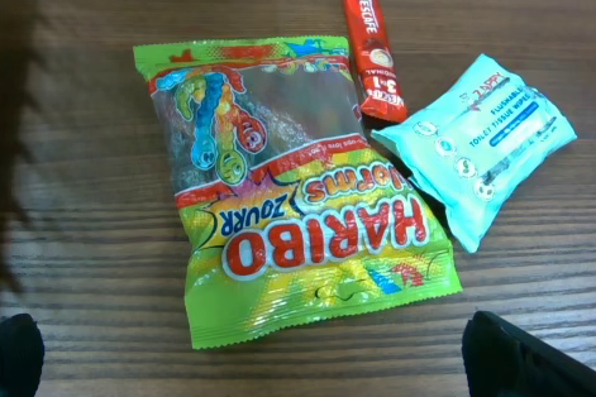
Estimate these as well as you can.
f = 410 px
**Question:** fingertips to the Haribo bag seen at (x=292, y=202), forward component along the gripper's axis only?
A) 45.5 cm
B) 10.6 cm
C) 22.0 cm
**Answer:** B

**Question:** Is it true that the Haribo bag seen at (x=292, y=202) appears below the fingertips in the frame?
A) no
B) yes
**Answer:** A

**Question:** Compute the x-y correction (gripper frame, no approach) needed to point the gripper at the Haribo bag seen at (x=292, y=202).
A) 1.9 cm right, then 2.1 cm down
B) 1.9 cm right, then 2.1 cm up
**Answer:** A

